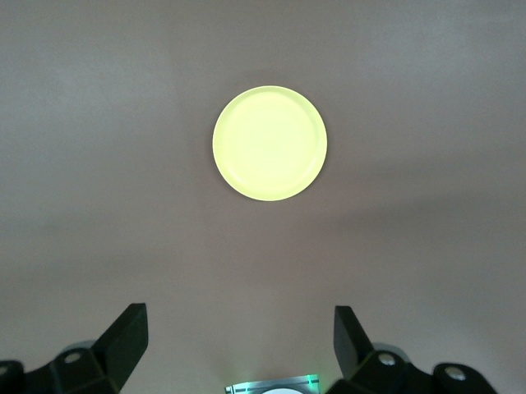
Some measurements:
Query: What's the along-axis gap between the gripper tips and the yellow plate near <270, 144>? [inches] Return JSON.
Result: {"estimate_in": 14.8}
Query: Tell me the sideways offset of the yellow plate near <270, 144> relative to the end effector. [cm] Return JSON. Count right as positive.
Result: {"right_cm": 2.4}
